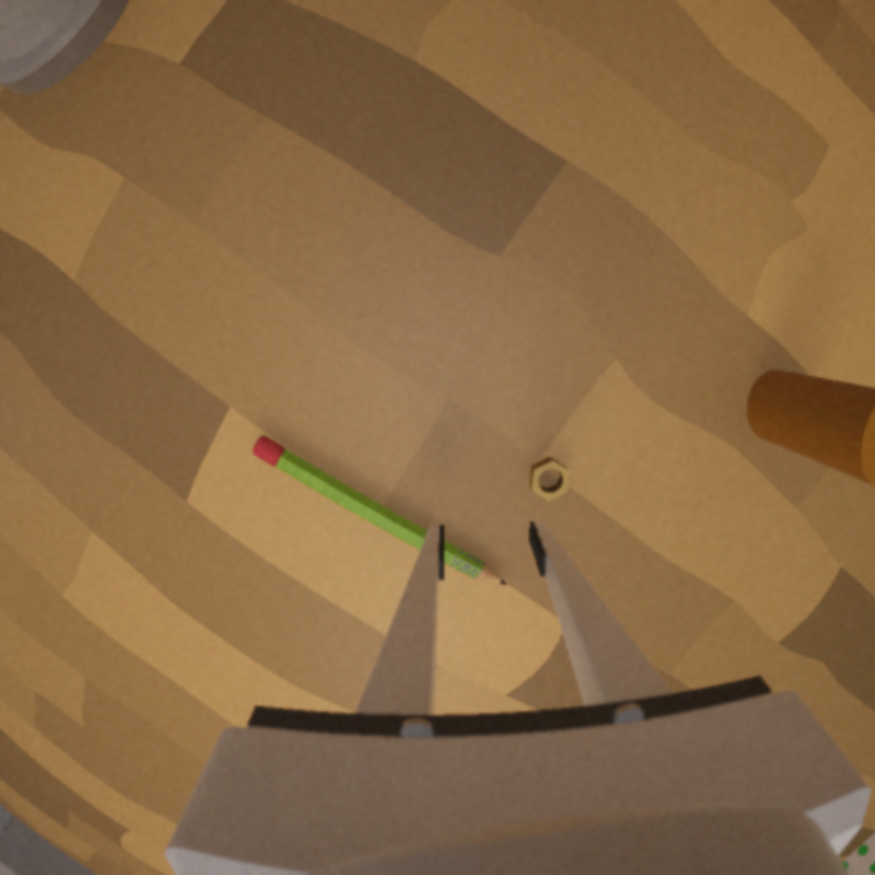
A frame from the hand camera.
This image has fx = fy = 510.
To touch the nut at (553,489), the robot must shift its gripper 2.5 cm right, 0.9 cm up and 1.7 cm forward.
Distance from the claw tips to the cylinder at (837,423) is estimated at 11.8 cm.
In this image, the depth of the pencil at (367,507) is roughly 17.5 cm.
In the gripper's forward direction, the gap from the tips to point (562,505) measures 2.1 cm.
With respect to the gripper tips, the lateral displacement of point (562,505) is 2.9 cm right.
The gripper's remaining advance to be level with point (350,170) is 2.5 cm.
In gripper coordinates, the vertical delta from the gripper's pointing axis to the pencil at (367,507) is 0.4 cm up.
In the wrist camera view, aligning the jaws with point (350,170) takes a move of 4.6 cm left and 12.2 cm up.
